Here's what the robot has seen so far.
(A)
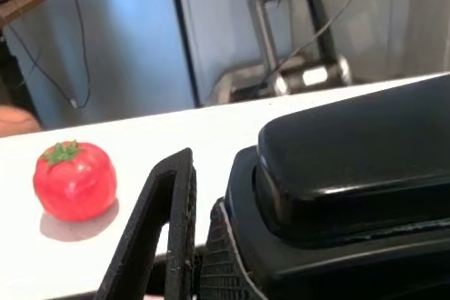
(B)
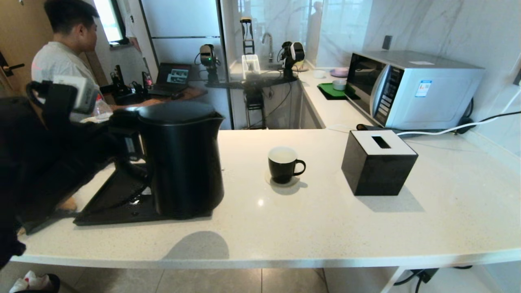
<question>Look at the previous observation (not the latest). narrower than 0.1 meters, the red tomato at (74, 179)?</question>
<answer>yes</answer>
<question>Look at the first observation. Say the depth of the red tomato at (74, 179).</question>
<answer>0.524 meters</answer>
